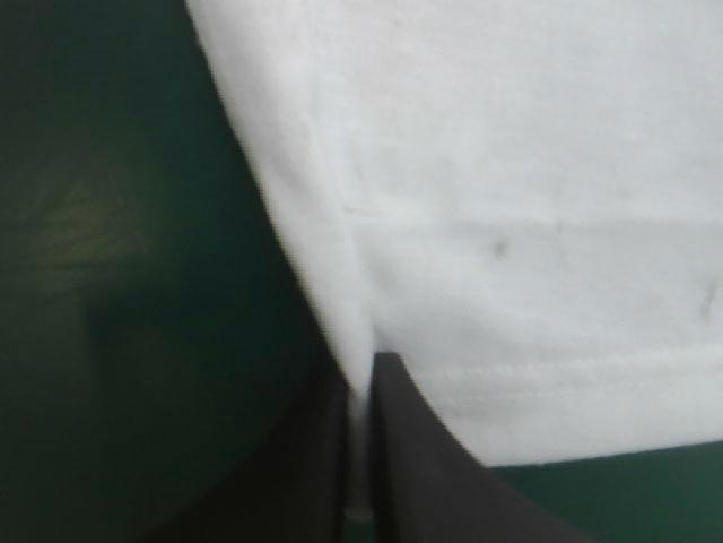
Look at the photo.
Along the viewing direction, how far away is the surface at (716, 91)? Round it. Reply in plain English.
The depth is 5 inches.

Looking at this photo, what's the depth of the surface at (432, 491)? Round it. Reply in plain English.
3 inches or so.

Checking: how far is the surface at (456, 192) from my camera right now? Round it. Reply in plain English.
5 inches or so.

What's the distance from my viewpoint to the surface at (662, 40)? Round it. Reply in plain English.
The depth is 5 inches.

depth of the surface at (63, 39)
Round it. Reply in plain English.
Its depth is about 4 inches.

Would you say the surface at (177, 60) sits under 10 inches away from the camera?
yep

